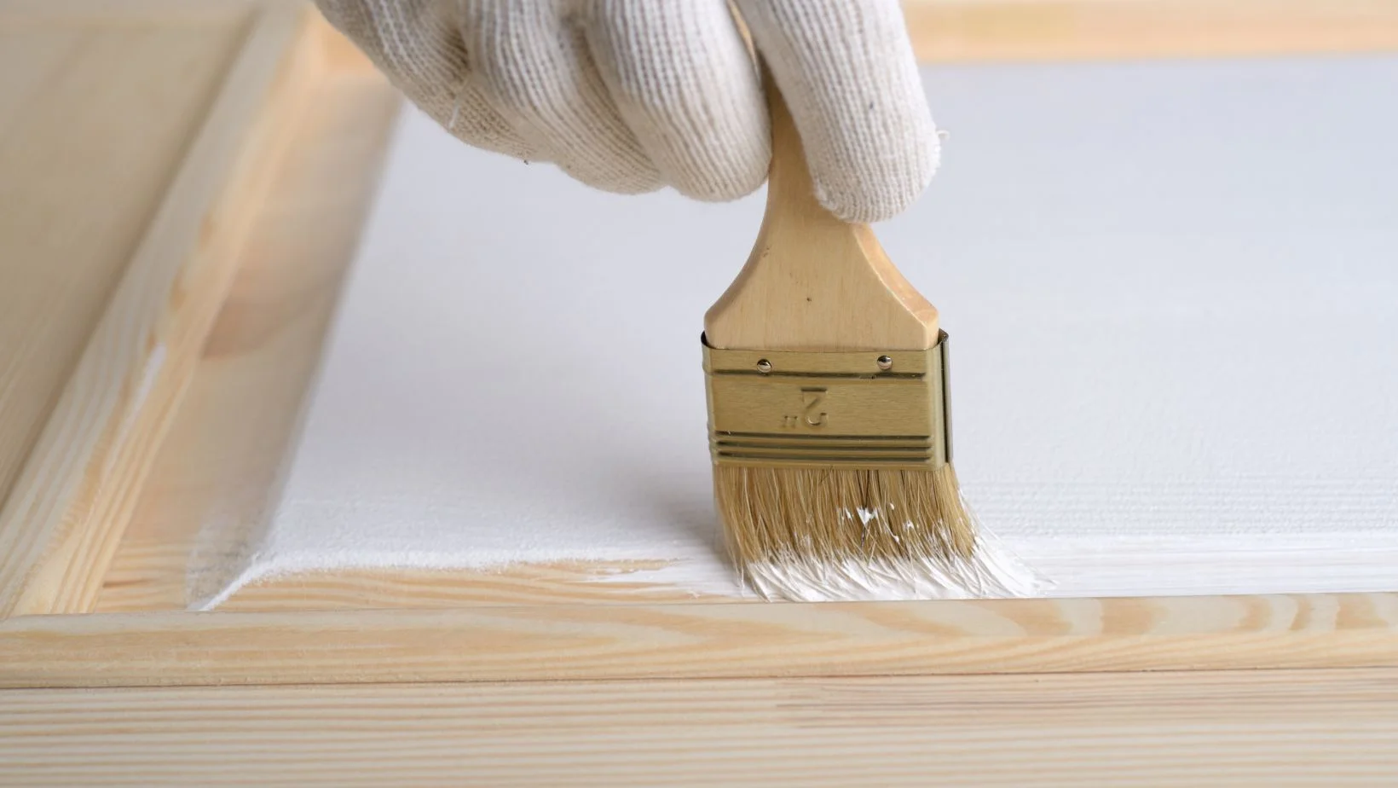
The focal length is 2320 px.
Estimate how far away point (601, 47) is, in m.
0.448
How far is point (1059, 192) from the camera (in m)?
0.682
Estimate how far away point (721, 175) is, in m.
0.469
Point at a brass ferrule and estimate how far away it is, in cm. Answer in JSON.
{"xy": [829, 408], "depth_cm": 49.7}
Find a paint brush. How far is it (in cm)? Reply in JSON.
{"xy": [838, 414], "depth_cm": 49.7}
